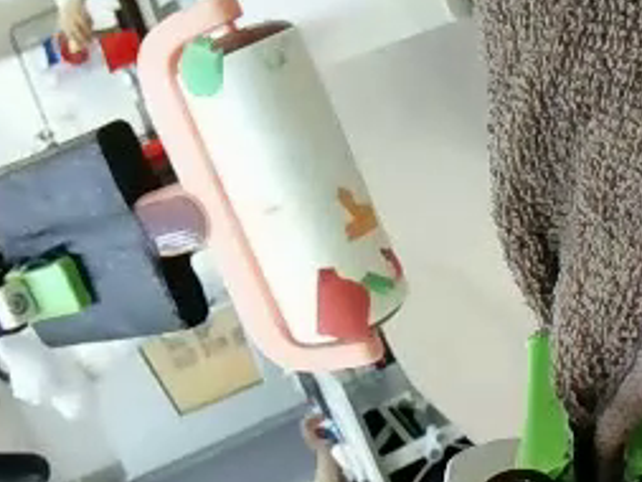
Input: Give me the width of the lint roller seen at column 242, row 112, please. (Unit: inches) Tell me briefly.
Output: Just about 2.0 inches.
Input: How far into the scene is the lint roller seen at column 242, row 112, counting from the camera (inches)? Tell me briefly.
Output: 10.7 inches.
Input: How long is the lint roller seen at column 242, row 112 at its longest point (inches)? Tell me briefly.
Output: Looks like 4.8 inches.
